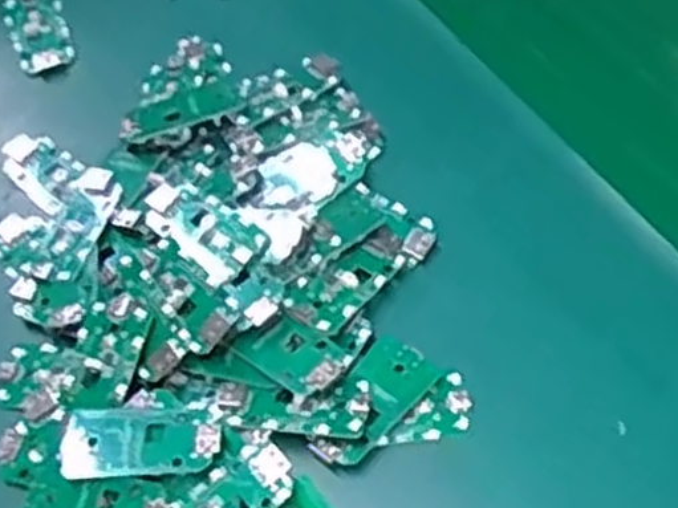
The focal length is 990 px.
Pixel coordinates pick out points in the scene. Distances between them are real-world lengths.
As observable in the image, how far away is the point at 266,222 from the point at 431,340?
0.095m

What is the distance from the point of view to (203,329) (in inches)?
16.87

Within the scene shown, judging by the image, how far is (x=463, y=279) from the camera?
1.516ft

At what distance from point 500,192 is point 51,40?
270 millimetres

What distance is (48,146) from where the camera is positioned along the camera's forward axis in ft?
1.765

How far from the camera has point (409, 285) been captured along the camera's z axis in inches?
17.94

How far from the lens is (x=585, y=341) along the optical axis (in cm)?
44.4

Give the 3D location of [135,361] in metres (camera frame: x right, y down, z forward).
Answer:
(-0.087, 0.047, 0.431)

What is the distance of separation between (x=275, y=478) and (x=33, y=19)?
1.081 feet

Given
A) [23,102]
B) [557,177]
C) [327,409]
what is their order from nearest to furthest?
[327,409], [557,177], [23,102]

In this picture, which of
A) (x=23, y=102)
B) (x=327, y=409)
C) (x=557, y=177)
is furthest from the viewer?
(x=23, y=102)

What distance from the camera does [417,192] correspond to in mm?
490

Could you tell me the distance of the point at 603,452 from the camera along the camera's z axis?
40.3cm

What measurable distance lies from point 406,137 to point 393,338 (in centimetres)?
12.1

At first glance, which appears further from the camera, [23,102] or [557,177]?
[23,102]

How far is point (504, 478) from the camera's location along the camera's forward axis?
1.316 ft

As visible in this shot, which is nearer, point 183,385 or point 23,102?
point 183,385

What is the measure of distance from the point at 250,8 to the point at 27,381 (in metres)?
0.245

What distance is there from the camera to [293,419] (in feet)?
1.344

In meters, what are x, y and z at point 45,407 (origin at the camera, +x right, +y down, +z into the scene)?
(-0.127, 0.068, 0.432)

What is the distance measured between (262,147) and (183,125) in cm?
4.4

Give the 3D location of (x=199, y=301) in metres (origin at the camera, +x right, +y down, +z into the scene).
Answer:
(-0.061, 0.022, 0.439)
